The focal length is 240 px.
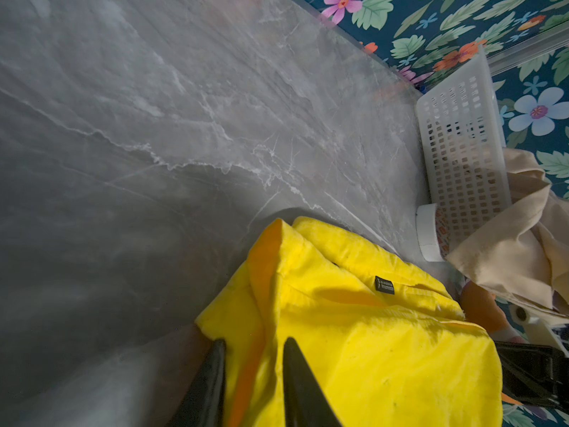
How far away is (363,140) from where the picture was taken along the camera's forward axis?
1.009 ft

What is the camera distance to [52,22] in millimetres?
90

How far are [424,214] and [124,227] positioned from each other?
1.420 feet

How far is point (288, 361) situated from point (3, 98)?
0.444 ft

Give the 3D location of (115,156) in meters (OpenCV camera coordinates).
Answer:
(-0.078, -0.024, 0.101)

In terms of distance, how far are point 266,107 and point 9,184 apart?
6.00 inches

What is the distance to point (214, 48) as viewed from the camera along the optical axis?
0.154 m

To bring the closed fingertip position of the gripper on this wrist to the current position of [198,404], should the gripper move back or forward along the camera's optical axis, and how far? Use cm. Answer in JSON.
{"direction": "back", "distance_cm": 3.4}

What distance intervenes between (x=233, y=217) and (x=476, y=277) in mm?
391

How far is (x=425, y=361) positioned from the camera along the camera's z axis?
267 mm

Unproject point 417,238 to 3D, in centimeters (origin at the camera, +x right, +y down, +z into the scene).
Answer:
(21.0, 3.8, 41.1)

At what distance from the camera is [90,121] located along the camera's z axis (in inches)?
3.76

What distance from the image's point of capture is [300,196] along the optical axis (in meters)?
0.199

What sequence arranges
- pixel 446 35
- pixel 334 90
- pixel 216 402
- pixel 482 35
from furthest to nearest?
pixel 482 35 → pixel 446 35 → pixel 334 90 → pixel 216 402

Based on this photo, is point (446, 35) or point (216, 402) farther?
point (446, 35)

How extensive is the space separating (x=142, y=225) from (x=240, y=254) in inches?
2.35

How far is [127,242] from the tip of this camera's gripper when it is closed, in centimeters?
7.1

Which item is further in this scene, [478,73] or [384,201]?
[478,73]

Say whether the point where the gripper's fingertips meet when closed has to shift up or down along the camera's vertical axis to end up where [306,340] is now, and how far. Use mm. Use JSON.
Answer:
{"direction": "down", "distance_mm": 23}

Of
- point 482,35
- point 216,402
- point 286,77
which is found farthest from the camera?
point 482,35

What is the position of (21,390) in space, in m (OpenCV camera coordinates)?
(-0.090, 0.057, 0.070)

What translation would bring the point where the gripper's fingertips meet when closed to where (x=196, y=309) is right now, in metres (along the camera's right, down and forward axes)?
(-0.034, -0.005, 0.027)

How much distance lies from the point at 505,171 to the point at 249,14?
420mm

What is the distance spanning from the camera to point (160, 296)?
4.23 inches

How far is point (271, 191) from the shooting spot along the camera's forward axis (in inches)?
6.88

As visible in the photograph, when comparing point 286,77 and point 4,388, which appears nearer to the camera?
point 4,388

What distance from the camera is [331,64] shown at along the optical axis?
0.274m
